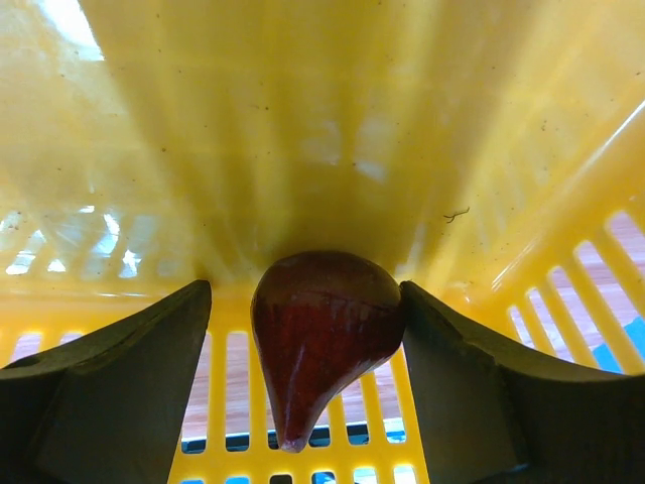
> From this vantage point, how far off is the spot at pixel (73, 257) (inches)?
5.1 inches.
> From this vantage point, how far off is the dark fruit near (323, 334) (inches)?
4.5 inches.
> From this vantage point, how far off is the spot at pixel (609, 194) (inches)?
4.3 inches.
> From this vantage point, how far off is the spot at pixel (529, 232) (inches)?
5.3 inches.
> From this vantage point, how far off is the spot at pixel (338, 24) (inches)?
3.1 inches.
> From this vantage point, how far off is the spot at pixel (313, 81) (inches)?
3.4 inches.
